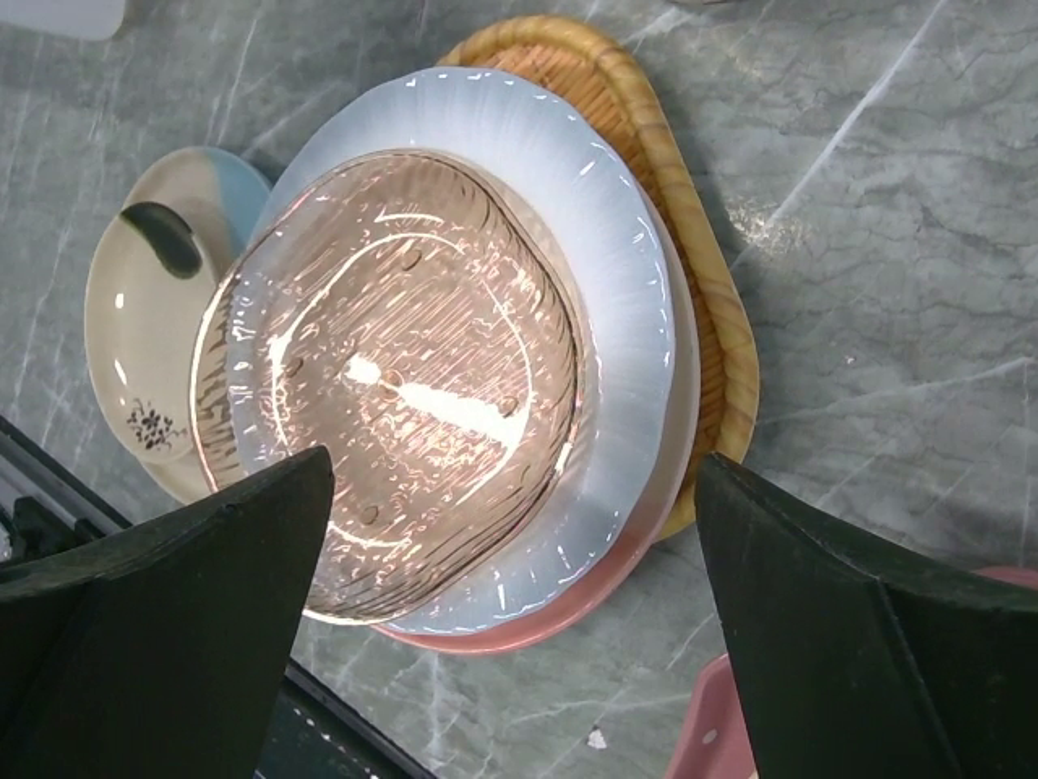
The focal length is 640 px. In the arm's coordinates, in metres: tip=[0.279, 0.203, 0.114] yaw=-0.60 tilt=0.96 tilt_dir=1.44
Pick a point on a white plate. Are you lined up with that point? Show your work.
White plate: at (506, 125)
Going straight down, the gripper lands at: (578, 446)
Offset right in the picture ~ -0.028 m
Offset up in the picture ~ 0.095 m
Picture right, in the arm's axes = (cos(yaw), sin(yaw)) = (cos(-0.60), sin(-0.60)) = (0.825, -0.565)
Picture up, in the arm's axes = (-sin(yaw), cos(yaw)) = (0.565, 0.825)
Move = offset right * picture right + offset up * picture up = -0.028 * (0.825, -0.565) + 0.095 * (0.565, 0.825) = (0.031, 0.094) m
Goal = tip + move = (0.279, 0.203) + (0.031, 0.094) = (0.310, 0.297) m
Distance to move = sqrt(0.031**2 + 0.094**2) = 0.099 m
Lined up (within 0.02 m)? 0.099 >= 0.02, so no
